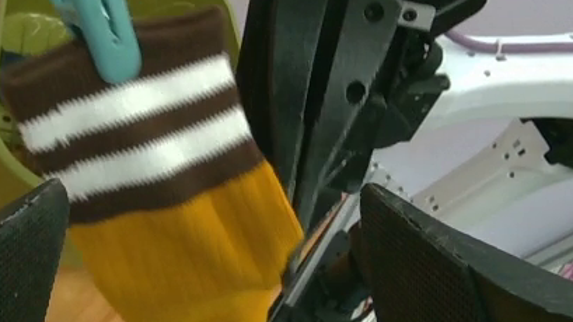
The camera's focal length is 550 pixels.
For a narrow frame that holds only half the photo, right or left, which half should go in so the sock seen at (x=178, y=258) is included?

left

Suppose a robot must pull the sock seen at (x=178, y=258), not push it, so it ends up further off-centre in the image. Which side of the sock seen at (x=178, y=258) should the gripper hold, left or right?

left

